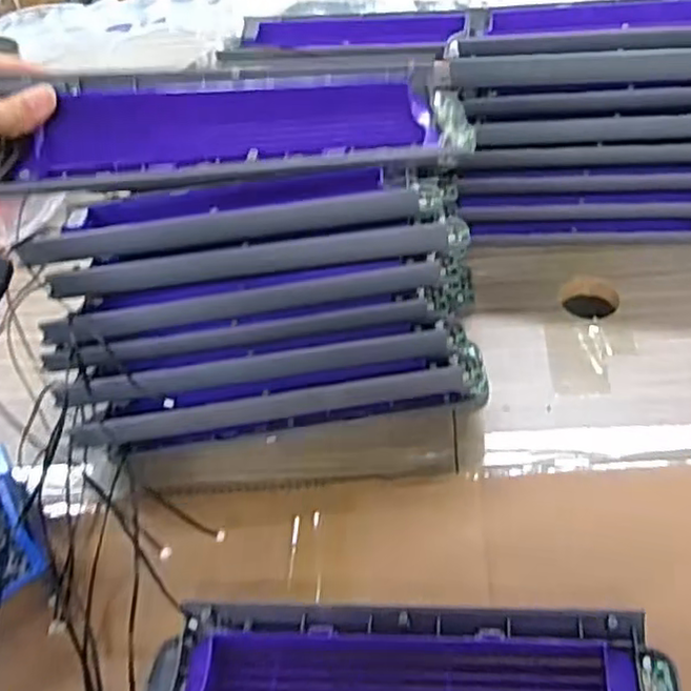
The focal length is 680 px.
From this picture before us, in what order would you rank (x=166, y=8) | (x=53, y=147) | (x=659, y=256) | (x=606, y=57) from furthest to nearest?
(x=166, y=8) → (x=659, y=256) → (x=606, y=57) → (x=53, y=147)

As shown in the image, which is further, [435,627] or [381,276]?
[381,276]

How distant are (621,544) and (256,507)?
24.9 cm

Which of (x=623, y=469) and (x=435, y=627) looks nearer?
(x=435, y=627)

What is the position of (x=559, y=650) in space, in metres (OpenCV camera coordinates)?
(0.121, 0.167, 0.390)

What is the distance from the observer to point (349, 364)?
1.590ft

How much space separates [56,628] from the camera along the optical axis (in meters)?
0.48

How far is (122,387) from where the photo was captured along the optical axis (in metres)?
0.46

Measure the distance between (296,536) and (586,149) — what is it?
396 mm

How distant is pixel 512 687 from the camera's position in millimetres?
392

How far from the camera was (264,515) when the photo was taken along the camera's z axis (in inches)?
19.56

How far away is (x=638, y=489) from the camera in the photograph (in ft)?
1.52

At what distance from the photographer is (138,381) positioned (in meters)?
0.47

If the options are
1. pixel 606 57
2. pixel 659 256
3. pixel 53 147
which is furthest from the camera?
pixel 659 256

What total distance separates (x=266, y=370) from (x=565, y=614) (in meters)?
0.24

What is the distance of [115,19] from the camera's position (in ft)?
4.93

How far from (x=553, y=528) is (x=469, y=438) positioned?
90 mm

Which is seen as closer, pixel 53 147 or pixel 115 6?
pixel 53 147

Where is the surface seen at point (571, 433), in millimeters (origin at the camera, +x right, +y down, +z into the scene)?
(169, 64, 500)

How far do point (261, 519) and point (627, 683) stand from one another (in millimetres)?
248

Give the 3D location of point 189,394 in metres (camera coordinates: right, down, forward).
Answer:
(-0.101, 0.030, 0.476)

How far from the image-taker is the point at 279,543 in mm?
489

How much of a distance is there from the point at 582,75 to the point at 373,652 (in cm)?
44.9
